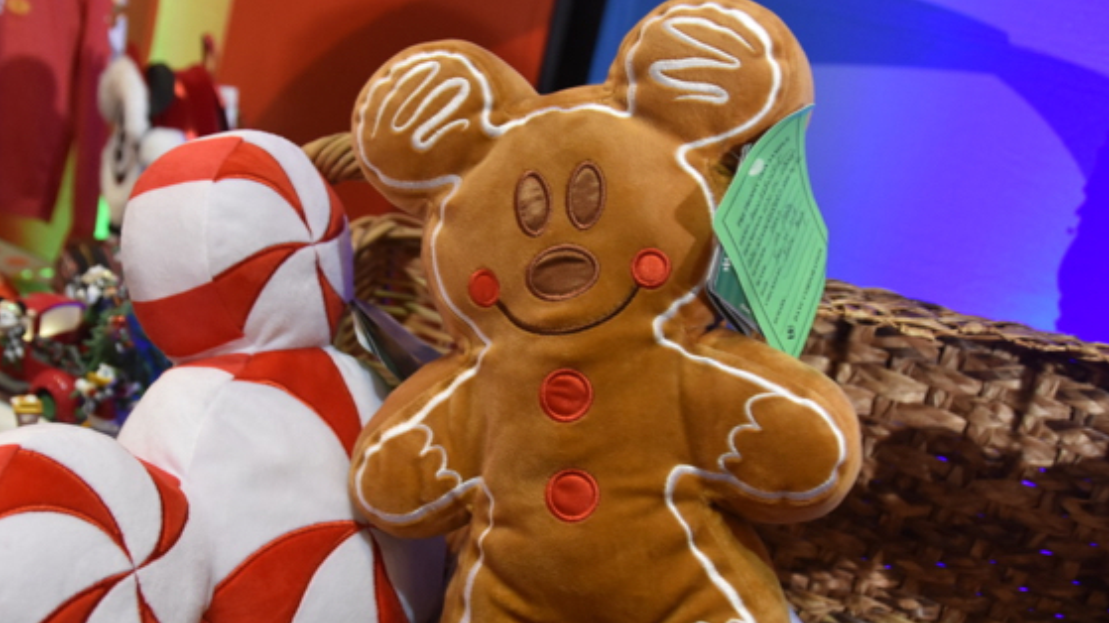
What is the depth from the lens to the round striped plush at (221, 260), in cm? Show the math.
Edge pixels: (120, 246), (351, 246)
Physical size across the view ≈ 16.8 cm
Apparent size = 351 - 120 = 231 px
Focal length ≈ 900 px
Depth = focal length × physical size / apparent size = 900 × 16.8 / 231 = 65.5 cm
